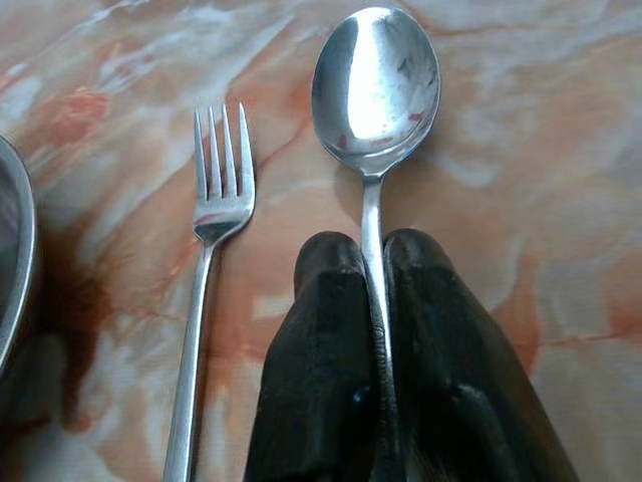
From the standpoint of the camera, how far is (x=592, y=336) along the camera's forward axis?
93mm

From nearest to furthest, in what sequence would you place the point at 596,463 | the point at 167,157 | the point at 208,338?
the point at 596,463
the point at 208,338
the point at 167,157

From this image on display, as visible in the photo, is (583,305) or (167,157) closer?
(583,305)

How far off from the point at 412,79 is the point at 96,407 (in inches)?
5.23

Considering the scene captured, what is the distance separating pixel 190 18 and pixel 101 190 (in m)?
0.113

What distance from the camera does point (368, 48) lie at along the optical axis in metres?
0.126

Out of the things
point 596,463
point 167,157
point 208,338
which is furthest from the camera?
point 167,157

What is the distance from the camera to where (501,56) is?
0.464ft

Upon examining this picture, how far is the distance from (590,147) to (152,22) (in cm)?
22.1

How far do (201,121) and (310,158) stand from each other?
2.25 inches

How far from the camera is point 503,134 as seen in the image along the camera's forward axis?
0.126m

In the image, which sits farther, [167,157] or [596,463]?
[167,157]

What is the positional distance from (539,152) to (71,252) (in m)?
0.161

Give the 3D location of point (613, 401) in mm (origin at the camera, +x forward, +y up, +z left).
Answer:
(86, -35, -63)

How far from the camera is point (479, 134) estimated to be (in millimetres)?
127

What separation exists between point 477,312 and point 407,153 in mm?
70

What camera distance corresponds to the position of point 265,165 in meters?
0.142

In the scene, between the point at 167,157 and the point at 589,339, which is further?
the point at 167,157

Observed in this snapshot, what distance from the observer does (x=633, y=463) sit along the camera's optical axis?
3.12 inches

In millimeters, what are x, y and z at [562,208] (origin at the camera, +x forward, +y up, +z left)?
(111, 8, -67)

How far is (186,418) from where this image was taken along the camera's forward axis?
0.327 ft

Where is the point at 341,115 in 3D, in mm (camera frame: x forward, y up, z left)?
(132, 39, -7)

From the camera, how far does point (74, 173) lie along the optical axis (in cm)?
17.2
